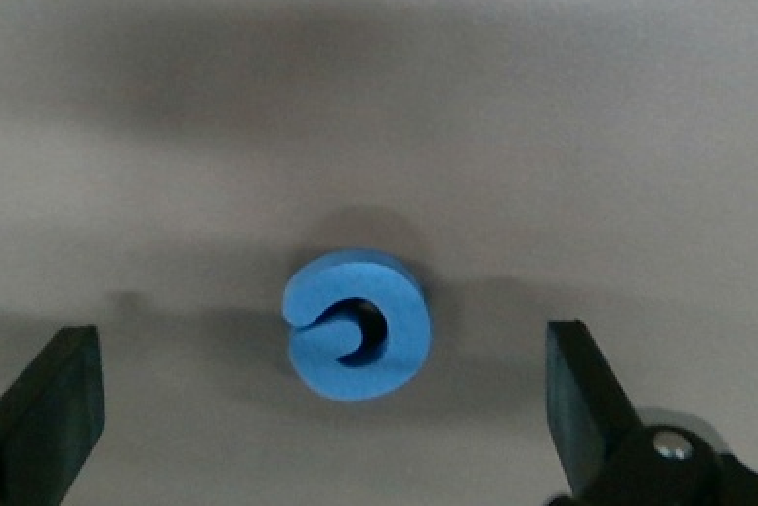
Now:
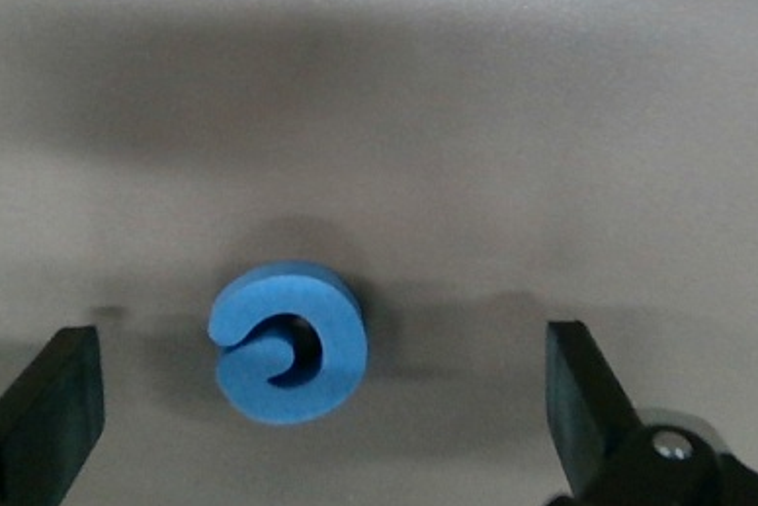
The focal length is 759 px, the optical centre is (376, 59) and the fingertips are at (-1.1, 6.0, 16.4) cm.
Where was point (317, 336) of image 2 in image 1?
[383, 319]
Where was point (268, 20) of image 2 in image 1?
[293, 3]
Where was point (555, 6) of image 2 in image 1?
out of view
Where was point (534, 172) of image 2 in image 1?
[557, 162]
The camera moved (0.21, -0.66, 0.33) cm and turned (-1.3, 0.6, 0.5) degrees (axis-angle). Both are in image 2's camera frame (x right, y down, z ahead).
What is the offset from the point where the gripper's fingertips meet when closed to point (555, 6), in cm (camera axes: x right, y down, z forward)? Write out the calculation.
Same point in image 1: out of view, so can't triangulate
Depth ≈ 16.1 cm
Right of the camera = (x - centre x) × depth / focal length = (555 - 376) × 16.1 / 759 = 3.8 cm
Down from the camera = (y - centre y) × depth / focal length = (6 - 59) × 16.1 / 759 = -1.1 cm
From the fingertips = (right, down, depth) - fingertips = (3.8, -1.1, 16.1) - (-1.1, 6.0, 16.4) = (4.9, -7.1, -0.3) cm
Between the fingers? no
